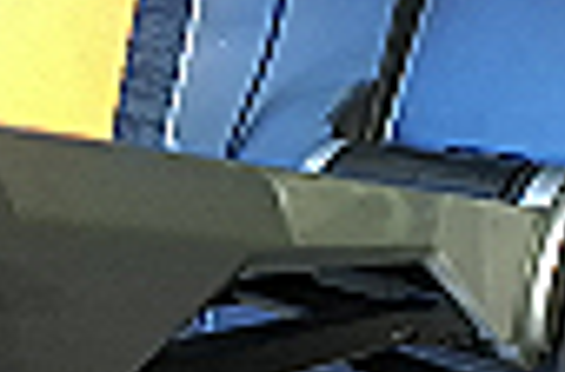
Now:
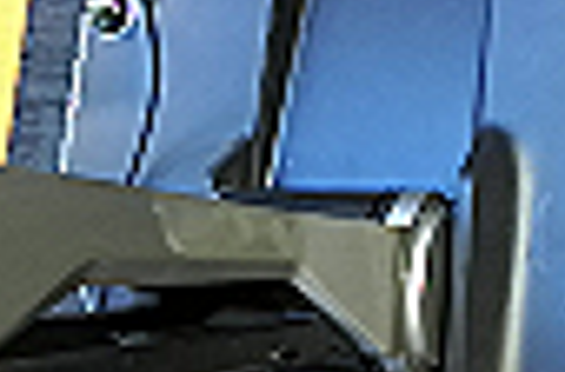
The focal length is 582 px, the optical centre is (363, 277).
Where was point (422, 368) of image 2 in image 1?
[534, 355]
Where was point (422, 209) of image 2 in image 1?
[562, 189]
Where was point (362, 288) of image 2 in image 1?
[491, 274]
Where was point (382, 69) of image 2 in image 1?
[525, 19]
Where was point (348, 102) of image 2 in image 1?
[483, 53]
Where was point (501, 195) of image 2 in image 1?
out of view
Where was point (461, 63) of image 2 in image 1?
out of view
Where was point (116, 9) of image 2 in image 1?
out of view
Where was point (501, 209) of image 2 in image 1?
out of view
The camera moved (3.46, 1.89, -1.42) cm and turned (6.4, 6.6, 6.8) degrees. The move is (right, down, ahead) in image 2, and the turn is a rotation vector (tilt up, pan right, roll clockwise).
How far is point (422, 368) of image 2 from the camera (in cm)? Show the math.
Match in image 1: (534, 355)
Lens distortion: small
With the camera's turn undone = (534, 355) rotated by (-6.4, -6.6, -6.8) degrees = (478, 402)
Shift in x = 478 - 422 = 56 px
Pixels from centre = 478 - 363 = 115 px
Depth = (focal length * move right - pixels from centre * move ahead) / shift = (582 * 3.46 - 115 * (-1.42)) / 56 = (2013.72 - (-163.3)) / 56 = 2177.02 / 56 = 38.9 cm
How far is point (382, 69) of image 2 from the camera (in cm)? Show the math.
Match in image 1: (525, 19)
Lens distortion: small
With the camera's turn undone = (525, 19) rotated by (-6.4, -6.6, -6.8) degrees = (424, 86)
Shift in x = 424 - 382 = 42 px
Pixels from centre = 424 - 363 = 61 px
Depth = (focal length * move right - pixels from centre * move ahead) / shift = (582 * 3.46 - 61 * (-1.42)) / 42 = (2013.72 - (-86.62)) / 42 = 2100.34 / 42 = 50.0 cm
